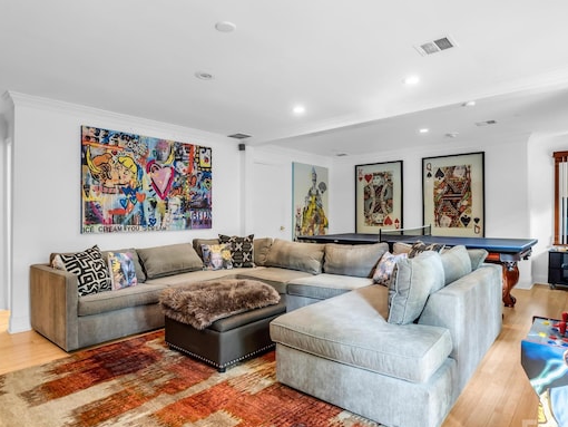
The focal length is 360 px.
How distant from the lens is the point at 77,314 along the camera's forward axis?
3172 millimetres

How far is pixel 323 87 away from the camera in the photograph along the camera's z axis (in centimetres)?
361

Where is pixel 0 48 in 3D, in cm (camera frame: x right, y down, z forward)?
(-212, -123, 269)

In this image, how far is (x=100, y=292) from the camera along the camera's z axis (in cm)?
349

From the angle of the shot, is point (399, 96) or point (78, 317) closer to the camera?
point (78, 317)

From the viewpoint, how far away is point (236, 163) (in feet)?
19.6

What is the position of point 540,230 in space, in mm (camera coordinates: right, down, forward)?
(4222, 278, 5972)

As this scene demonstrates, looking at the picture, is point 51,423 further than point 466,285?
No

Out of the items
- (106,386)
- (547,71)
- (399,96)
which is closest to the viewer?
(106,386)

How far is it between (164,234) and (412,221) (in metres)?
4.65

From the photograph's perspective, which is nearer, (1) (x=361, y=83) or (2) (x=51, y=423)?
(2) (x=51, y=423)

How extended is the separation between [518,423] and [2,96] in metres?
5.21

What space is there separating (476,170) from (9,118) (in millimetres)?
6797

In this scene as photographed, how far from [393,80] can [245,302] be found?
2.44 m

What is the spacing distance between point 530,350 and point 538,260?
5548mm

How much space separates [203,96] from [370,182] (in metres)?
4.67

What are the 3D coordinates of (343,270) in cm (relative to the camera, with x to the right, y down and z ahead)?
(67, 65, 408)

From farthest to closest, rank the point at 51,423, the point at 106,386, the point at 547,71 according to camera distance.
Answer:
the point at 547,71 > the point at 106,386 > the point at 51,423

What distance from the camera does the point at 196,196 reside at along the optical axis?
17.3 feet

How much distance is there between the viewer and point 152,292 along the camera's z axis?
12.2 ft

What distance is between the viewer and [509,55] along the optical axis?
2.88 metres

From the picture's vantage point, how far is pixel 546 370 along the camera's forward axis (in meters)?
1.45

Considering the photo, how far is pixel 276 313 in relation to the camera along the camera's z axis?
10.2ft
